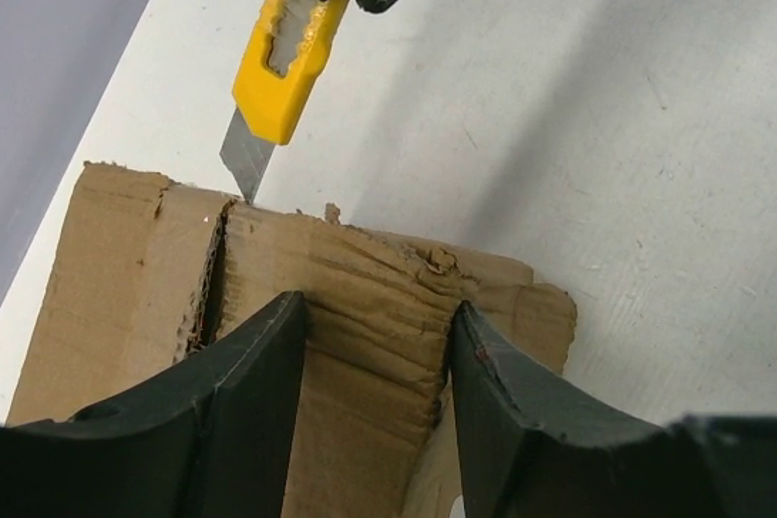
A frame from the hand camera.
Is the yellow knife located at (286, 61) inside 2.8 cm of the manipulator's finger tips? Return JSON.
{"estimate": false}
